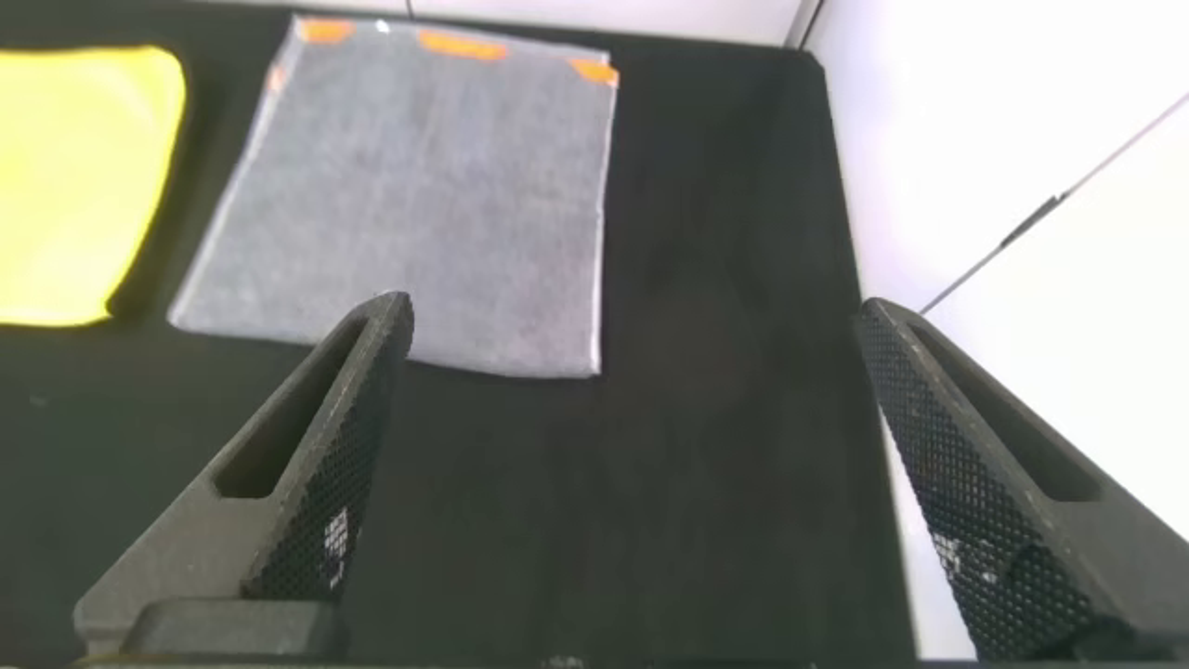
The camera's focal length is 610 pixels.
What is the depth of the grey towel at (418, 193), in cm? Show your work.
Physical span ≈ 31.7 cm
Edge pixels: (239, 168), (601, 219)
Apparent span = √((601 − 239)² + (219 − 168)²) = 366 px
Distance = focal length × physical span ÷ apparent span = 610 × 31.7 ÷ 366 = 52.8 cm
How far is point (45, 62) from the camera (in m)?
0.552
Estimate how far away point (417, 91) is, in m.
0.564
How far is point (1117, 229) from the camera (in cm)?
28.2
